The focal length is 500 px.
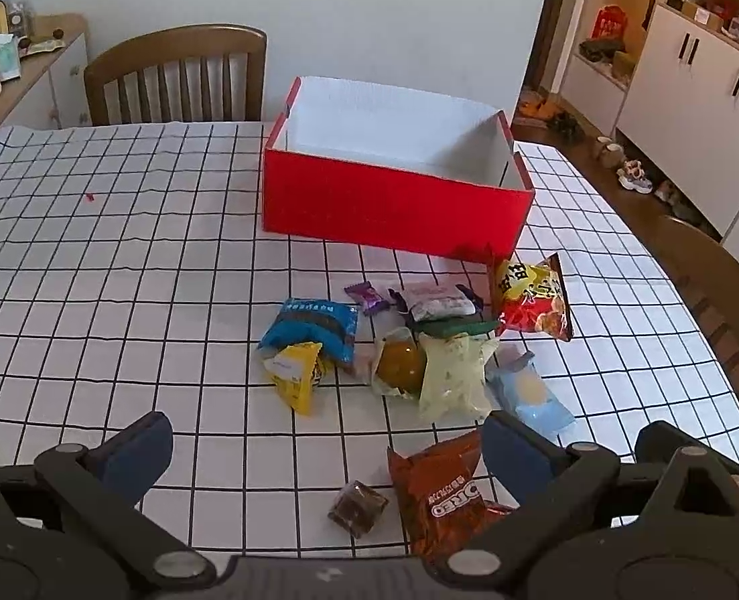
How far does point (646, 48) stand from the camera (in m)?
2.112

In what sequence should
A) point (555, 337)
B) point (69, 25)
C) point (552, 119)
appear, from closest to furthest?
point (555, 337) < point (69, 25) < point (552, 119)

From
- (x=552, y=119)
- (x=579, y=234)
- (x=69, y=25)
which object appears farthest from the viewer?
(x=552, y=119)

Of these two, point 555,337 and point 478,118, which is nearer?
point 555,337

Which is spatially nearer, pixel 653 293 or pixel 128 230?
pixel 128 230

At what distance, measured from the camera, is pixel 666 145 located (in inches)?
83.95

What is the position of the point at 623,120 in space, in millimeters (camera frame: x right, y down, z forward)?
(1435, -989, 2417)

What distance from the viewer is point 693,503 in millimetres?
78

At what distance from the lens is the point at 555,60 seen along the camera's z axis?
2.855 metres

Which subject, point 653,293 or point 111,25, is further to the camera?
point 111,25

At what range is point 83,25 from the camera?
3.204ft

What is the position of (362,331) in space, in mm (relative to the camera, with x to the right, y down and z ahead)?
(-6, 28, 460)

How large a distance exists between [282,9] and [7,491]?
1.324 metres

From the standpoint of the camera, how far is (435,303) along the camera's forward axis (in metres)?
0.453

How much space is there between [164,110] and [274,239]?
74.8 cm

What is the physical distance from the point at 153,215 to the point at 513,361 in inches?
16.62

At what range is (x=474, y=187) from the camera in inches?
18.58

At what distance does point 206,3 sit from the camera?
1.065m

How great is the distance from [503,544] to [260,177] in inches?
23.67

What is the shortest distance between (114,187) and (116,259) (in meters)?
0.142

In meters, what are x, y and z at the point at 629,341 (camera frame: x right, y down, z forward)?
(0.291, 0.046, 0.505)

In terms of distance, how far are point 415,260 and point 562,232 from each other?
0.756 feet

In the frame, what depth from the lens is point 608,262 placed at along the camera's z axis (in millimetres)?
601
